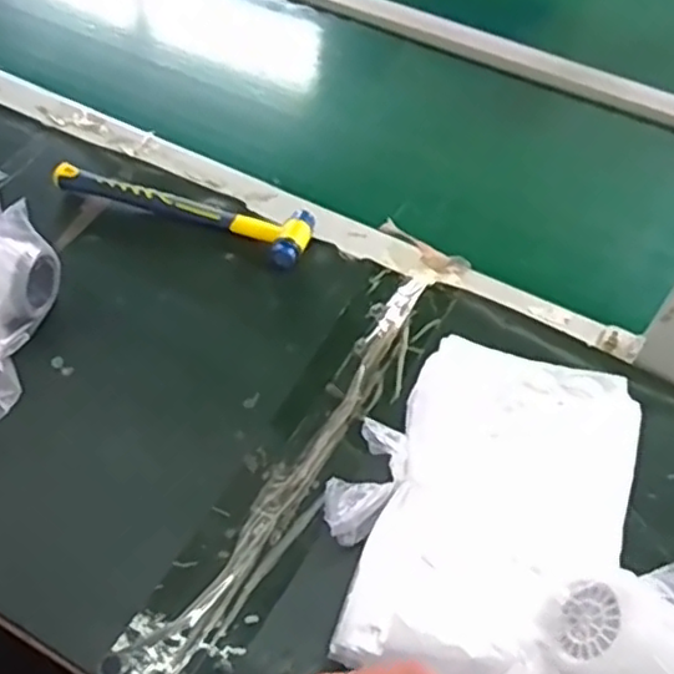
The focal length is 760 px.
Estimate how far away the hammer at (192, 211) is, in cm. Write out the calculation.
Edges: (55, 183), (312, 236)
Actual span across the view ≈ 24.0 cm
Span in pixels = √((312 − 55)² + (236 − 183)²) = 262 px
Depth = focal length × actual span ÷ span in pixels = 760 × 24.0 ÷ 262 = 69.6 cm
